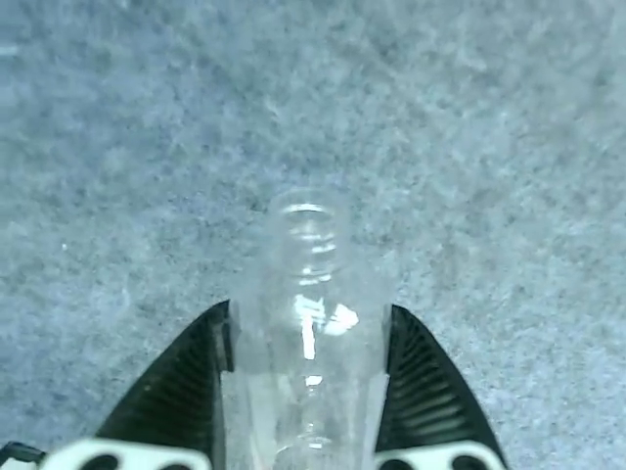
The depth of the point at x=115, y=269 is 139 millimeters.
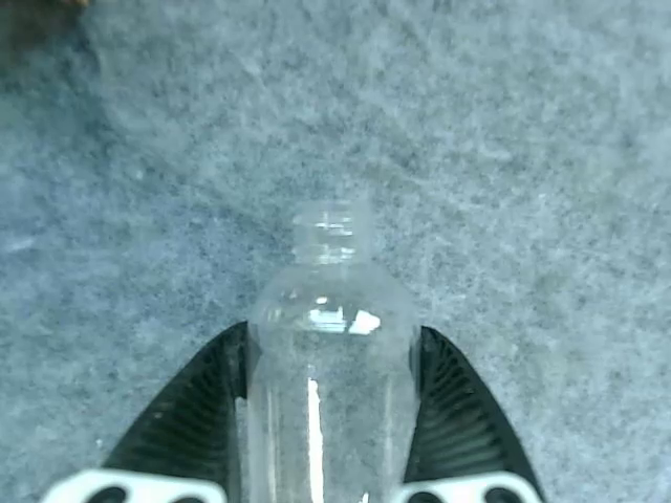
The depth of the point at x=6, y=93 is 135 millimeters.
